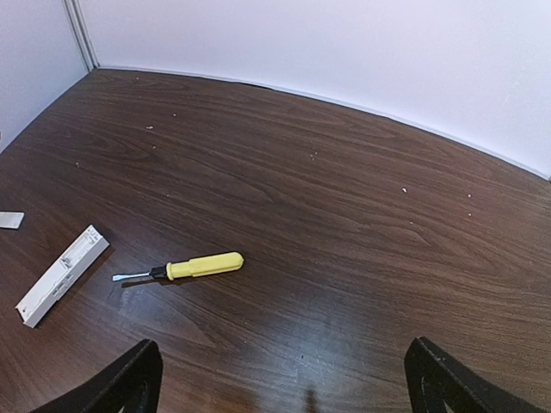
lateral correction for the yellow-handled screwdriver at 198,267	left
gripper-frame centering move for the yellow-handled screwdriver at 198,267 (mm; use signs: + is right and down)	-87, 90
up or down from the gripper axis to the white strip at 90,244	down
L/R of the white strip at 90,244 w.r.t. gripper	left
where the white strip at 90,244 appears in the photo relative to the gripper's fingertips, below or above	above
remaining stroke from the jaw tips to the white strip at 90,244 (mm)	188
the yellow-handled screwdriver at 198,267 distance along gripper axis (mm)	180
